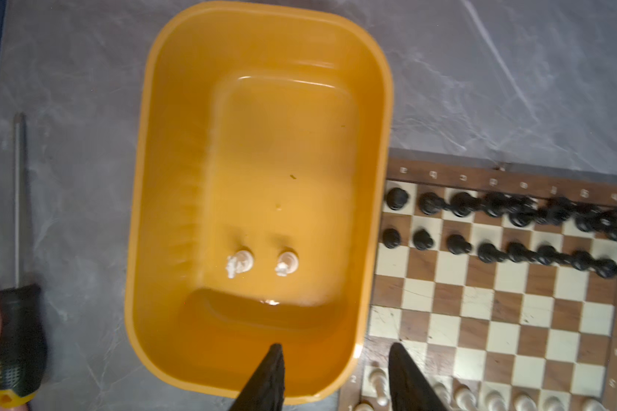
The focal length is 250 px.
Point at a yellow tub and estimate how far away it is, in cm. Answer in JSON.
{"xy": [260, 114], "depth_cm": 22.6}
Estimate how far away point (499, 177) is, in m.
0.212
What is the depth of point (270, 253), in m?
0.230
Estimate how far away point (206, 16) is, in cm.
16.5
